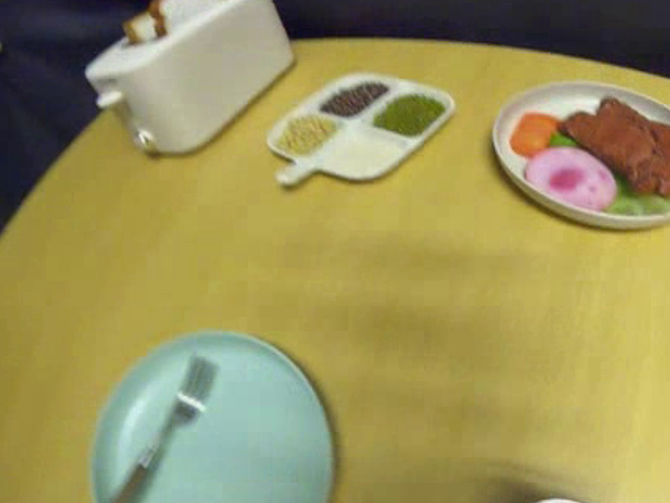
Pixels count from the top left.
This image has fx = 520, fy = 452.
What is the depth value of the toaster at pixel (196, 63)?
51.0cm
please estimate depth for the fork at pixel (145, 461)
35.2cm
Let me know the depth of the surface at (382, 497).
30.1cm
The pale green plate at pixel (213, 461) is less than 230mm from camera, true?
no
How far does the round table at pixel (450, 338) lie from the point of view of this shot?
36.0cm
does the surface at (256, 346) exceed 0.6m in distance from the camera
no
